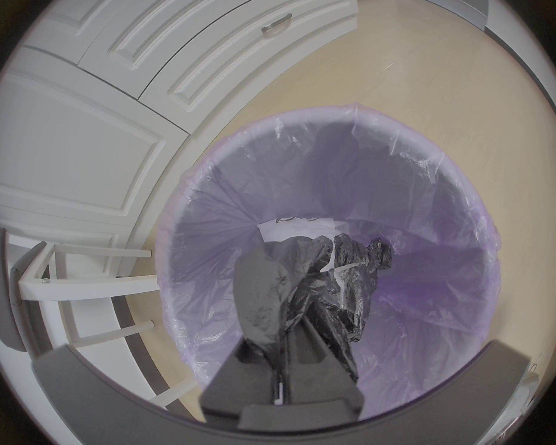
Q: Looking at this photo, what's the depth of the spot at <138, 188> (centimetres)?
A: 37.8 cm.
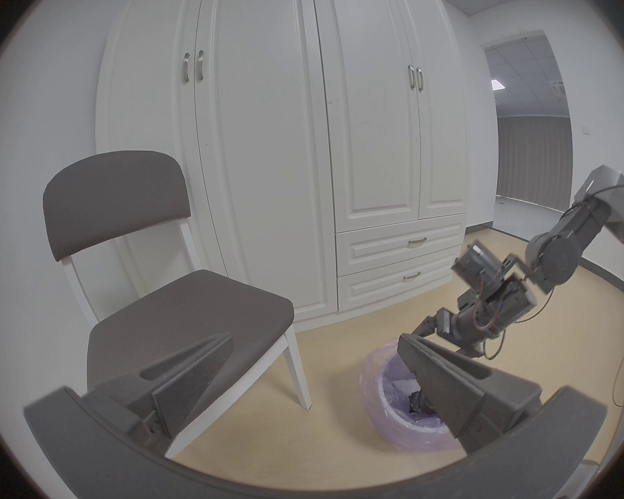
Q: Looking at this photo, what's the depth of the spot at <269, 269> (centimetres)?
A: 63.4 cm.
